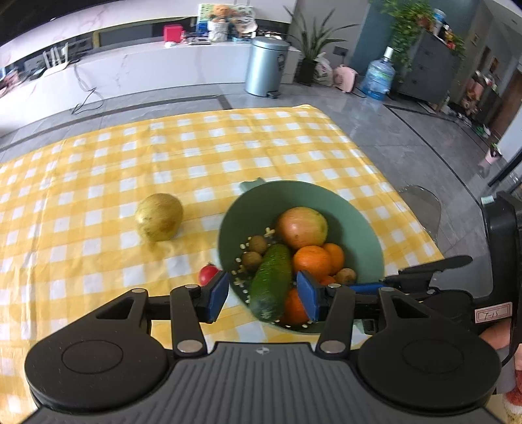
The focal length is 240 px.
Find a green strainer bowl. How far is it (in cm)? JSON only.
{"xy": [365, 228], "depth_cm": 29.4}
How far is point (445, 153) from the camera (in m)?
1.70
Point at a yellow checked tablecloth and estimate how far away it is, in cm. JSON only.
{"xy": [136, 157], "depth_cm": 40.2}
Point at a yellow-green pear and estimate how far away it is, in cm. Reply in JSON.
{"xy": [159, 216], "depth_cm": 27.4}
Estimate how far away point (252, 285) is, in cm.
21.5
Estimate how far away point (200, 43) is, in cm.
128.1
